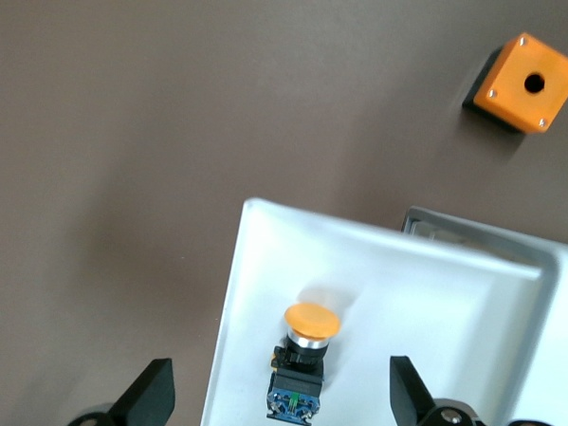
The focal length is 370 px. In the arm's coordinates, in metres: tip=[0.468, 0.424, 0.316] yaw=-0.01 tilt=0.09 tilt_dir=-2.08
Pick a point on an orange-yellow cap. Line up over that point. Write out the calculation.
Orange-yellow cap: pixel (310, 320)
Going straight down, the gripper lands at: (295, 286)
Offset right in the image ≈ 0.011 m
Offset up in the image ≈ -0.018 m
Image right, in the arm's axes = (cos(yaw), sin(yaw)) = (cos(-0.01), sin(-0.01)) = (1.000, -0.010)
Image up, in the arm's axes = (-sin(yaw), cos(yaw)) = (0.010, 1.000)
Move = offset right × image right + offset up × image up = 0.011 × (1.000, -0.010) + (-0.018) × (0.010, 1.000) = (0.011, -0.018) m
New position = tip + move = (0.468, 0.424) + (0.011, -0.018) = (0.479, 0.406) m
Length of the move = √(0.011² + (-0.018)²) = 0.021 m
Already lined up (within 0.02 m)? 0.021 ≥ 0.02, so no
